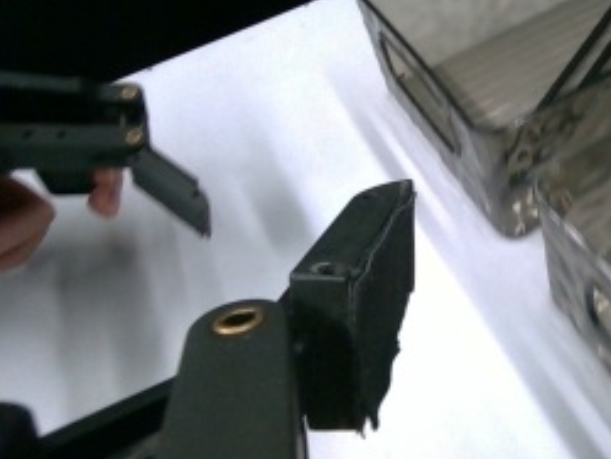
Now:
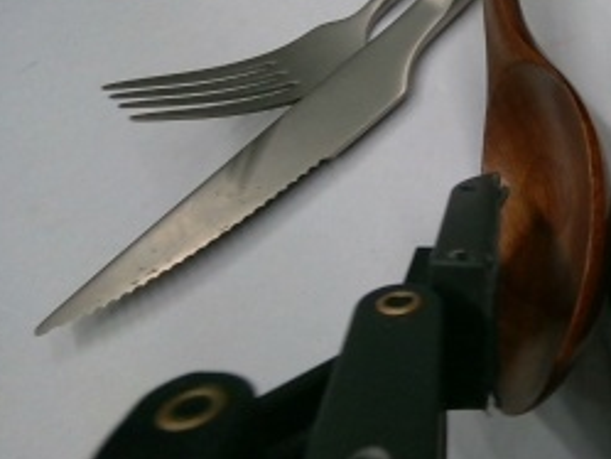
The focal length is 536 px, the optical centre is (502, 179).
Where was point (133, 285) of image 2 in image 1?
out of view
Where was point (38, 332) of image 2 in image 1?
out of view
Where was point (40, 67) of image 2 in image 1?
out of view
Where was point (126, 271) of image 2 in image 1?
out of view
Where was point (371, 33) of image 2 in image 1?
out of view
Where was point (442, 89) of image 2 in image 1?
out of view
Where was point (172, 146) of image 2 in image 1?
out of view
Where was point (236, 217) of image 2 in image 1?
out of view
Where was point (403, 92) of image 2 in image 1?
out of view
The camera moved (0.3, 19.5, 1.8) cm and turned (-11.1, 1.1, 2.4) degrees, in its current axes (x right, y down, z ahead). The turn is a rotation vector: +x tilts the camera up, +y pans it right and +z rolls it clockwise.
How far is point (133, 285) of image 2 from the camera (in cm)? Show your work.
In image 1: out of view, so can't triangulate
Depth by eye ≈ 12.0 cm
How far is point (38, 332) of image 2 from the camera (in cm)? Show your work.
In image 1: out of view, so can't triangulate
Depth by eye ≈ 11.9 cm
